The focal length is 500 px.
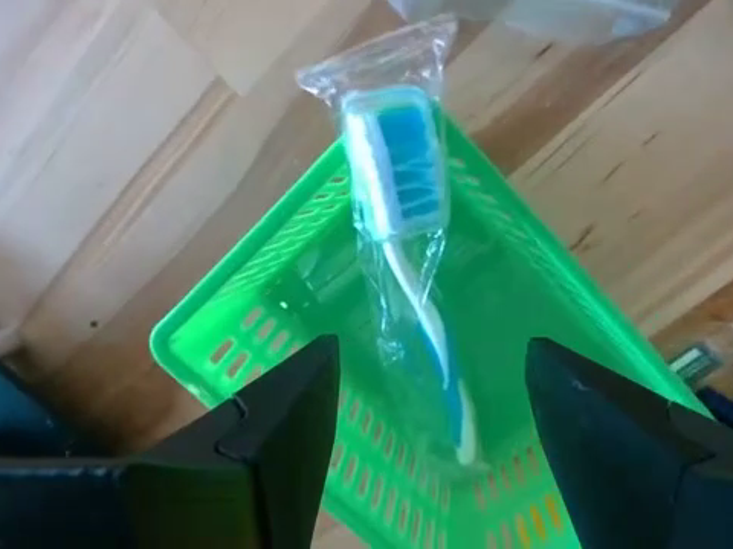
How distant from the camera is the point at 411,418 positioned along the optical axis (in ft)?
0.71

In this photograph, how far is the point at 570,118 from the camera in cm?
17.5

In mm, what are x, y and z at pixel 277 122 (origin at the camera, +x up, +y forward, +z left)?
(57, 186, 33)

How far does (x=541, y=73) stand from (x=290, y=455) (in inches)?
6.18

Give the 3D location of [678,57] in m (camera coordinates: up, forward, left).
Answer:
(0.075, 0.164, -0.107)

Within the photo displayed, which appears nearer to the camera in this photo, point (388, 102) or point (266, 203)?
point (388, 102)

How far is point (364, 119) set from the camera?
11.9cm

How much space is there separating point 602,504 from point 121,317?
20.5 centimetres

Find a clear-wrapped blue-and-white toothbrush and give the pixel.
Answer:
[406, 229]

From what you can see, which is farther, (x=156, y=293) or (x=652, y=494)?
(x=156, y=293)

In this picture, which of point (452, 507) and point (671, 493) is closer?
point (671, 493)

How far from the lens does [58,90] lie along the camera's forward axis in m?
0.19

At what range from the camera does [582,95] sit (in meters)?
0.17

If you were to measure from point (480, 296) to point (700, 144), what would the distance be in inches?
3.79

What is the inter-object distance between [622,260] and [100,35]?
0.698 feet

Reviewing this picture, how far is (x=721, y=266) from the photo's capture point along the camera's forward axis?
0.18m

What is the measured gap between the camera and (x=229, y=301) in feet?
0.57

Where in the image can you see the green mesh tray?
(225, 343)

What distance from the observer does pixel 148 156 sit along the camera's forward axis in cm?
19.5
